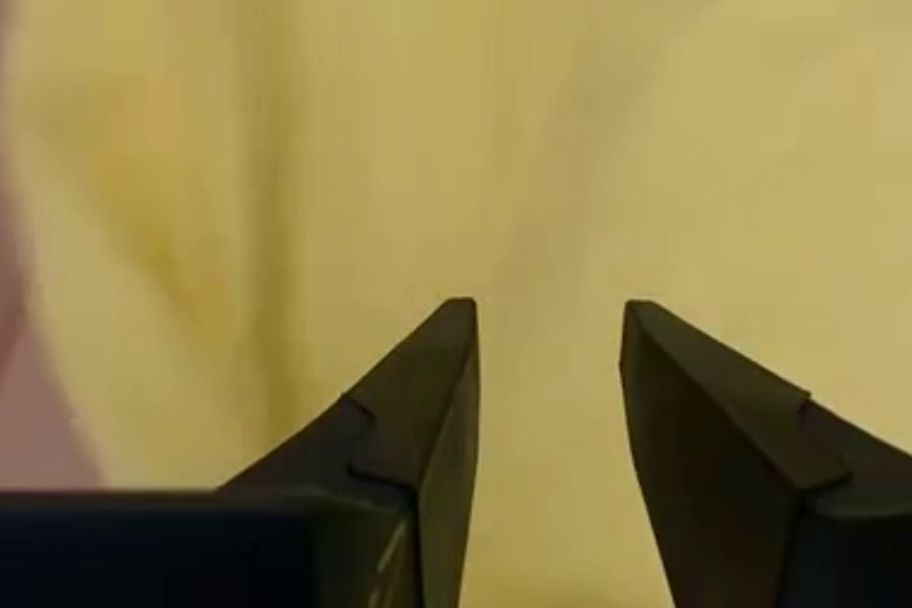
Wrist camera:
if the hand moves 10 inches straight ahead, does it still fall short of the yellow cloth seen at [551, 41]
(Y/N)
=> N
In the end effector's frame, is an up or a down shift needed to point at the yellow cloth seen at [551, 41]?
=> up
